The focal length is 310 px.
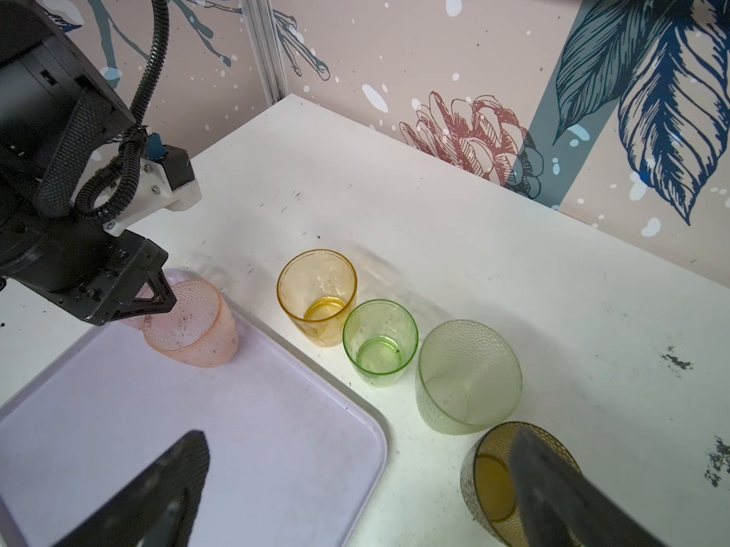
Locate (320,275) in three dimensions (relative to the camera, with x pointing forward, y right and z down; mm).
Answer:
(371, -55, 2)

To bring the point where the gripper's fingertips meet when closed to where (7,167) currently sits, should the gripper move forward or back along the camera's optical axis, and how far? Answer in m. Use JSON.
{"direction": "forward", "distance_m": 0.061}

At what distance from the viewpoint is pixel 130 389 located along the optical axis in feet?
1.158

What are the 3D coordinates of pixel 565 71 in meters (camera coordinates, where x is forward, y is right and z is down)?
(0.386, 0.252, -0.238)

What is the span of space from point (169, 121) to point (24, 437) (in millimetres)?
511

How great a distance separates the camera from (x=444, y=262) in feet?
1.434

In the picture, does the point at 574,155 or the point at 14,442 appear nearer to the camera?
the point at 14,442

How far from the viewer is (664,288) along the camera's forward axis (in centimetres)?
40.4

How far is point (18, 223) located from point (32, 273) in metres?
0.033

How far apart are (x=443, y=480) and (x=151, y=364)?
35.0cm

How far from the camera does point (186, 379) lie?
1.172 ft

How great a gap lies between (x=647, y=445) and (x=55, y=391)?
2.110 ft

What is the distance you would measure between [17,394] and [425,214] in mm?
552

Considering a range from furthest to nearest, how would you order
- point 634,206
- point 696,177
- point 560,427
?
1. point 634,206
2. point 696,177
3. point 560,427

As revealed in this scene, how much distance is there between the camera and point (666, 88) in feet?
1.120

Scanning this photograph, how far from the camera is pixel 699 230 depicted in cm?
40.1

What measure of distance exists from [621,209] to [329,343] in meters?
0.443

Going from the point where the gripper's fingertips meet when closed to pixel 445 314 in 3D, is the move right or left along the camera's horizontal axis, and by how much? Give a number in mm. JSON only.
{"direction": "right", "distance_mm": 104}

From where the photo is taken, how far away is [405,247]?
45.2 centimetres

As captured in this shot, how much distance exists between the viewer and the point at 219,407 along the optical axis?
340 millimetres

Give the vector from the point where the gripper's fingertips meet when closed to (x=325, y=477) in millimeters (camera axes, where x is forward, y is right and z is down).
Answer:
(209, -36, 138)

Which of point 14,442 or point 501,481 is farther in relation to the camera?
point 14,442

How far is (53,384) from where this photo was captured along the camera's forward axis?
35.7 centimetres

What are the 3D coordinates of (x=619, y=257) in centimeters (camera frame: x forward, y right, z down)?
(43.1, 35.2, -2.1)

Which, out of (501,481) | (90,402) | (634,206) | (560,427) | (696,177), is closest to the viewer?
(501,481)

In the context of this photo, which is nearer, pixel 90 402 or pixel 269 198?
pixel 90 402

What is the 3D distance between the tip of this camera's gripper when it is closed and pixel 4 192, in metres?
0.227
